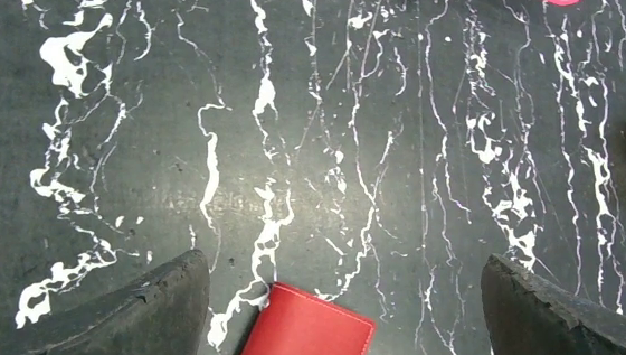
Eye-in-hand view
**Which is the closer of the two, pixel (205, 99) or pixel (614, 296)? Format: JSON**
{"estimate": "pixel (205, 99)"}

**Camera-wise, pixel (525, 44) or pixel (280, 151), which is closer? Format: JSON**
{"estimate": "pixel (280, 151)"}

**distance from camera to pixel (196, 106)? Give it in cm. Format: JSON**
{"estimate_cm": 33.4}

**Give me the range from the camera to pixel (229, 341). Give it in cm. Format: JSON**
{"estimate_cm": 31.5}

**Range to pixel (202, 153)? Give it in cm. Format: JSON**
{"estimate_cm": 33.0}

